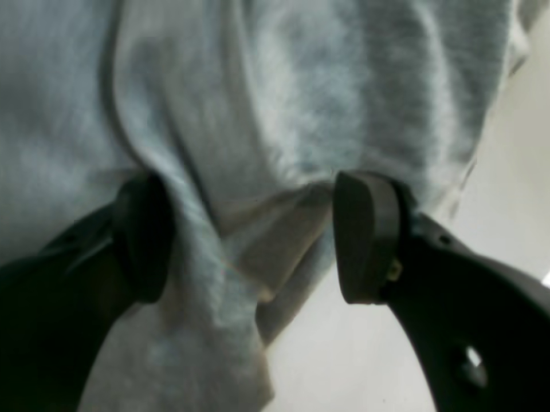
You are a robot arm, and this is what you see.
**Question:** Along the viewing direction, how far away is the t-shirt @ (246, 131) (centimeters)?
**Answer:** 10 centimetres

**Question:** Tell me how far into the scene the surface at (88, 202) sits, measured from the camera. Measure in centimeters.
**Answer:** 10 centimetres

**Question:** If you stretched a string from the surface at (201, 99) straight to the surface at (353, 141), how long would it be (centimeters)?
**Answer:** 5 centimetres

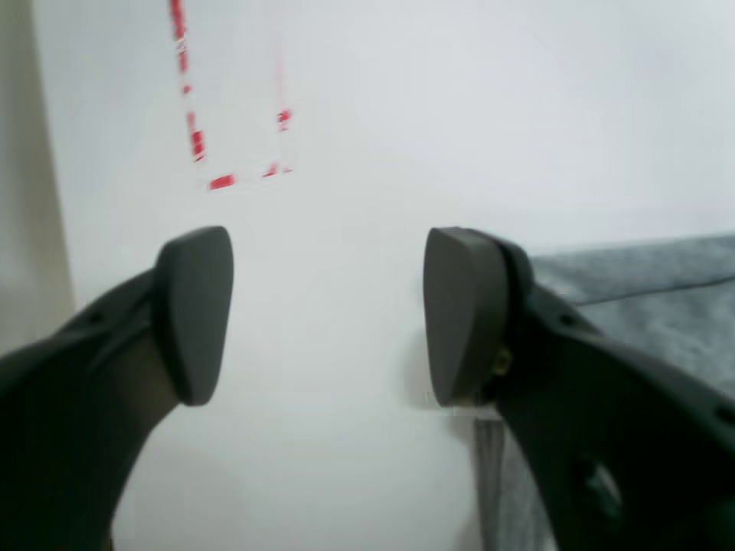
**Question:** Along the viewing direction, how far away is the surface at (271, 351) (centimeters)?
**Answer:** 31 centimetres

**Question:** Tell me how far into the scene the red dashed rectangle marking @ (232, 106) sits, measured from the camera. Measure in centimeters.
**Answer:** 31 centimetres

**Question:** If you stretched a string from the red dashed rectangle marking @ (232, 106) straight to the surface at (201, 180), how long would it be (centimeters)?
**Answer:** 6 centimetres

